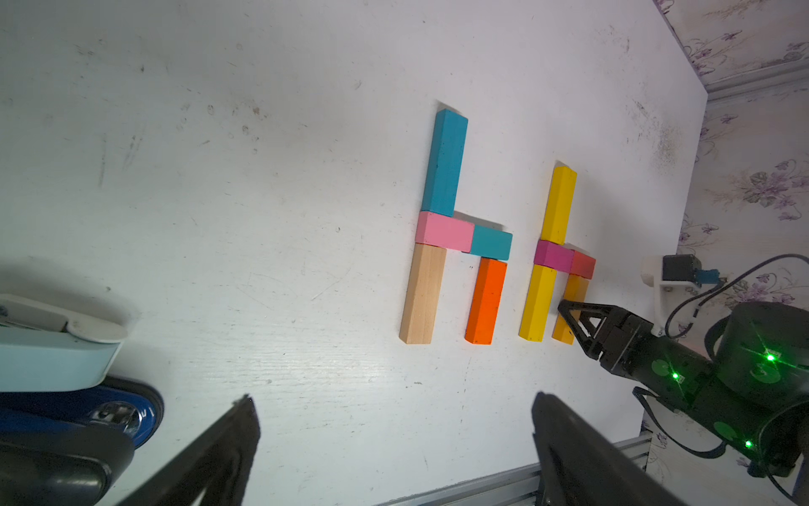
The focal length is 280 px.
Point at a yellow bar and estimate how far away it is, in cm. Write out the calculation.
Location: (563, 183)
Edge pixels: (552, 241), (567, 167)
Span in pixels = √((567 - 552)² + (241 - 167)²) = 76 px
Actual span ≈ 9.0 cm
Distance = focal length × actual span / span in pixels = 280 × 9.0 / 76 = 33.2 cm
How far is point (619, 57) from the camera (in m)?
0.42
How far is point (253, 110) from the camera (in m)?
0.20
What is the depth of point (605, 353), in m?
0.34
